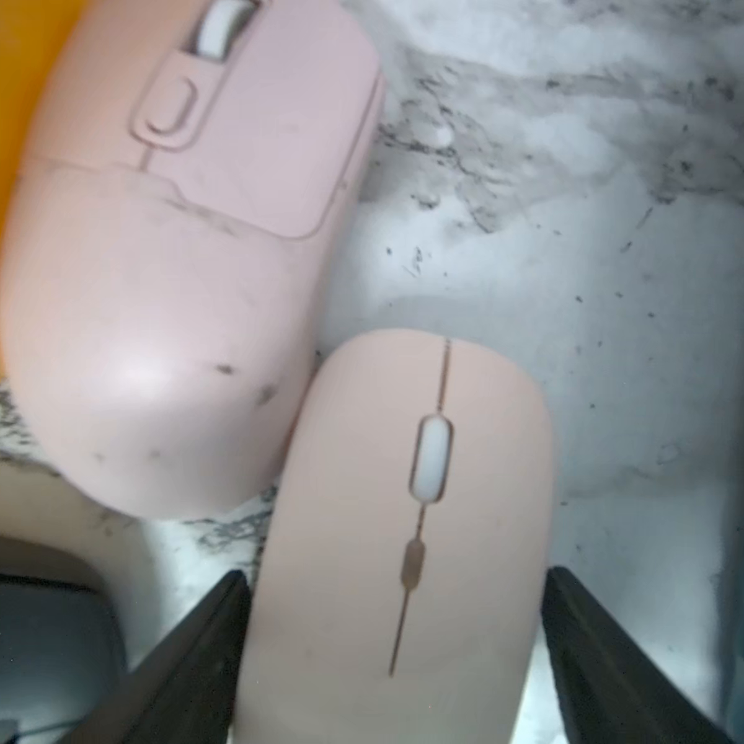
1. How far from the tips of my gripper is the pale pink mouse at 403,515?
Around 3 centimetres, I'd say.
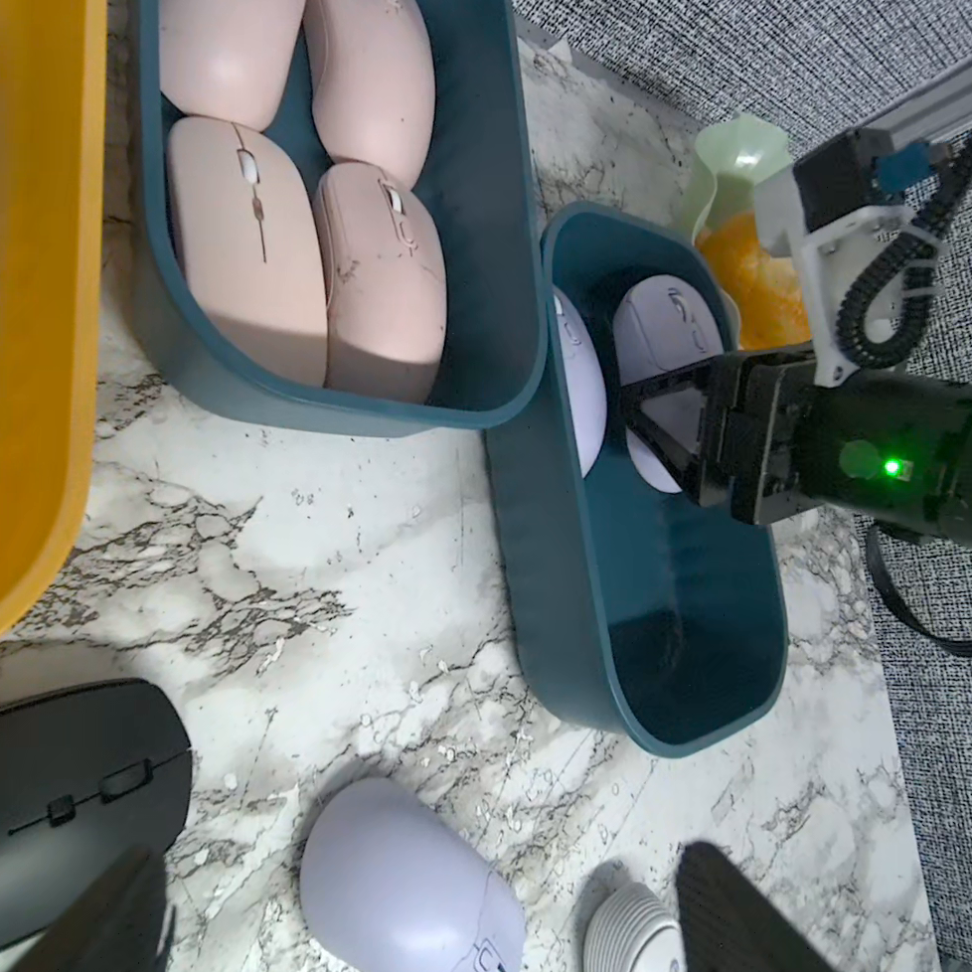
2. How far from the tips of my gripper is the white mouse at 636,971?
Around 27 centimetres, I'd say.
